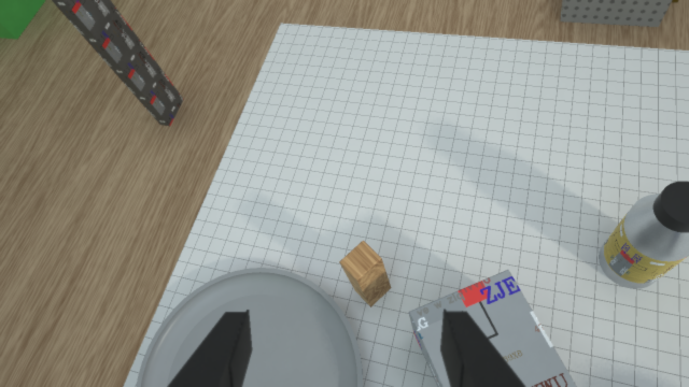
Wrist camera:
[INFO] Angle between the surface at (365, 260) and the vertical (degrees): 90°
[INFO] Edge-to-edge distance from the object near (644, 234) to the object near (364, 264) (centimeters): 17.1cm
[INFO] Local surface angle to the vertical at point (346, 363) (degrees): 69°
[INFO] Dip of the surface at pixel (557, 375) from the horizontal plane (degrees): 0°
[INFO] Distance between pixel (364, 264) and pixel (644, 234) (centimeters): 18.8cm
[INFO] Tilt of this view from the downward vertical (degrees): 29°
